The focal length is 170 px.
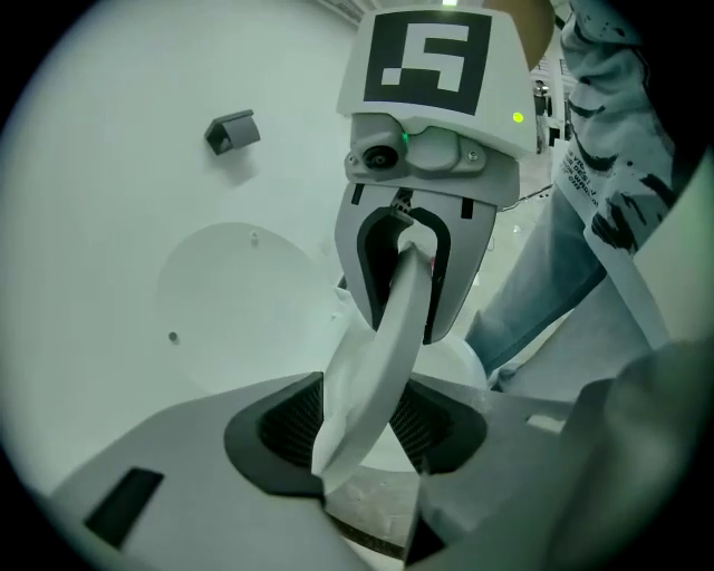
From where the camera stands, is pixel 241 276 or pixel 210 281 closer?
pixel 210 281

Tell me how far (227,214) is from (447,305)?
0.71 m

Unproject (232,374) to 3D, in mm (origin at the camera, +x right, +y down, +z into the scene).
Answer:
(-253, 178, 271)

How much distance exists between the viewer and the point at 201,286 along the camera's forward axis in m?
0.24

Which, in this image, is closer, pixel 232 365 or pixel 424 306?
pixel 424 306

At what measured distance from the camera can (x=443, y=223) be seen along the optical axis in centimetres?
10.5

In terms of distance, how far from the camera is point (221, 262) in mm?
273

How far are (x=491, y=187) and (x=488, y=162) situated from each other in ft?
0.06

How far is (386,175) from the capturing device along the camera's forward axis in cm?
10.5

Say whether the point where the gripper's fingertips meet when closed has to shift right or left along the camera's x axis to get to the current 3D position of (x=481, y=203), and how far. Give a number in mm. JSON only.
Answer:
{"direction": "right", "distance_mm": 74}

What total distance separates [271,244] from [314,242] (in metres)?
0.57

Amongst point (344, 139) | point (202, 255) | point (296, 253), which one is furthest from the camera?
point (344, 139)

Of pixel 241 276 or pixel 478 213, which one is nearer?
pixel 478 213

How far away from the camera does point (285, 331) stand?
1.232 ft

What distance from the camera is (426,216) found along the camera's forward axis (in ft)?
0.36

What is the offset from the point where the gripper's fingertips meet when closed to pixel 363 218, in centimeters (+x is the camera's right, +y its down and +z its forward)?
(-0.4, -10.6, 1.4)

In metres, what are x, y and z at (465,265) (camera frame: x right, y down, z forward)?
(0.074, -0.014, 0.104)

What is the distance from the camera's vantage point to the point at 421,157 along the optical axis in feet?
0.29

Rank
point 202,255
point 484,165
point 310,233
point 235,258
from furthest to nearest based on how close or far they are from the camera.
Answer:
point 310,233 > point 235,258 > point 202,255 > point 484,165

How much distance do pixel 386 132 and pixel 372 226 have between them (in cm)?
6.6

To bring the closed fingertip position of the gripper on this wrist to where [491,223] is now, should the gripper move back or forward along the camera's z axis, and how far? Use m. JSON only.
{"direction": "back", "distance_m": 0.019}

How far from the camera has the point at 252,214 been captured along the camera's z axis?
1.904 feet

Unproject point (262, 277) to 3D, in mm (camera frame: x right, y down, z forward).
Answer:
(-207, -20, 338)

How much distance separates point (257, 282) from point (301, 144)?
85.4 cm

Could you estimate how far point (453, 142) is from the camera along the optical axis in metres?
0.08

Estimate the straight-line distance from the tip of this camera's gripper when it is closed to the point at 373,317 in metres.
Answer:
0.04

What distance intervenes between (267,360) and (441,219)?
409 millimetres
